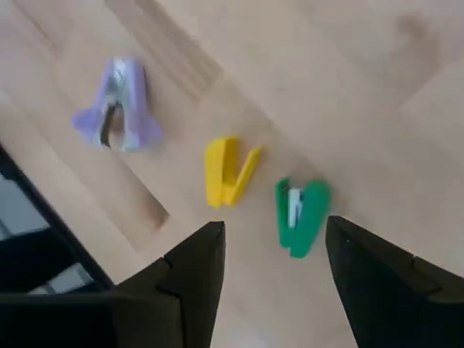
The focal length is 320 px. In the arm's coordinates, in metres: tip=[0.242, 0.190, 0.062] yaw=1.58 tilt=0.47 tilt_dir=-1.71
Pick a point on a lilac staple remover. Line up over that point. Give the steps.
Lilac staple remover: at (135, 97)
Where the gripper would land: (313, 188)
Error right in the image ≈ -0.104 m
Error up in the image ≈ 0.041 m
Image right, in the arm's axes = (cos(yaw), sin(yaw)) = (cos(1.58), sin(1.58)) = (-0.009, 1.000)
Image up, in the arm's axes = (-sin(yaw), cos(yaw)) = (-1.000, -0.009)
Move = error right × image right + error up × image up = -0.104 × (-0.009, 1.000) + 0.041 × (-1.000, -0.009) = (-0.040, -0.104) m
Goal = tip + move = (0.242, 0.190) + (-0.040, -0.104) = (0.202, 0.086) m
Distance to move = √((-0.040)² + (-0.104)²) = 0.111 m
Lined up already (within 0.02 m)? 0.111 ≥ 0.02, so no
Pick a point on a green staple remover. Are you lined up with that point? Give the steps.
Green staple remover: at (302, 217)
Where the gripper would land: (313, 188)
Error right in the image ≈ -0.004 m
Error up in the image ≈ -0.015 m
Image right, in the arm's axes = (cos(yaw), sin(yaw)) = (cos(1.58), sin(1.58)) = (-0.009, 1.000)
Image up, in the arm's axes = (-sin(yaw), cos(yaw)) = (-1.000, -0.009)
Move = error right × image right + error up × image up = -0.004 × (-0.009, 1.000) + (-0.015) × (-1.000, -0.009) = (0.015, -0.004) m
Goal = tip + move = (0.242, 0.190) + (0.015, -0.004) = (0.257, 0.186) m
Distance to move = √(0.015² + (-0.004)²) = 0.016 m
Lined up (within 0.02 m)? 0.016 < 0.02, so yes
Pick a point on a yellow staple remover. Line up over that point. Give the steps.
Yellow staple remover: at (227, 173)
Where the gripper would land: (313, 188)
Error right in the image ≈ -0.047 m
Error up in the image ≈ 0.002 m
Image right, in the arm's axes = (cos(yaw), sin(yaw)) = (cos(1.58), sin(1.58)) = (-0.009, 1.000)
Image up, in the arm's axes = (-sin(yaw), cos(yaw)) = (-1.000, -0.009)
Move = error right × image right + error up × image up = -0.047 × (-0.009, 1.000) + 0.002 × (-1.000, -0.009) = (-0.002, -0.047) m
Goal = tip + move = (0.242, 0.190) + (-0.002, -0.047) = (0.240, 0.143) m
Distance to move = √((-0.002)² + (-0.047)²) = 0.047 m
Lined up already (within 0.02 m)? 0.047 ≥ 0.02, so no
